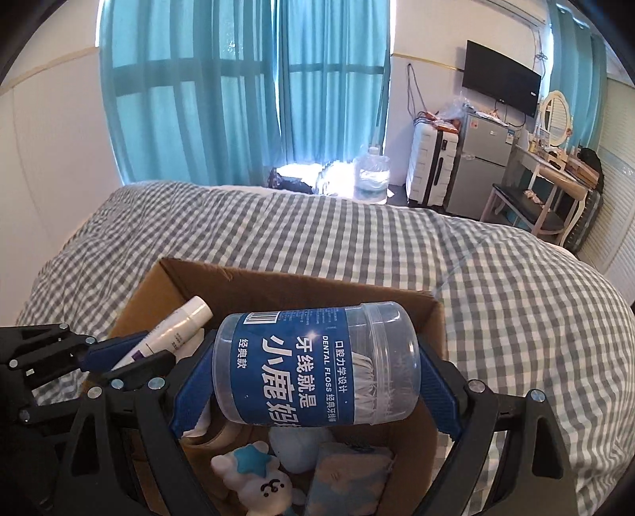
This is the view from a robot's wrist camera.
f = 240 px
Which is farther away in this picture, pixel (304, 290) or the grey checked cover located at (397, 246)?
For pixel (304, 290) versus the grey checked cover located at (397, 246), the deeper object is the grey checked cover located at (397, 246).
What's the distance from my viewpoint to the tube located at (171, 334)?
The camera is separated from the tube located at (171, 334) by 13.1 centimetres.
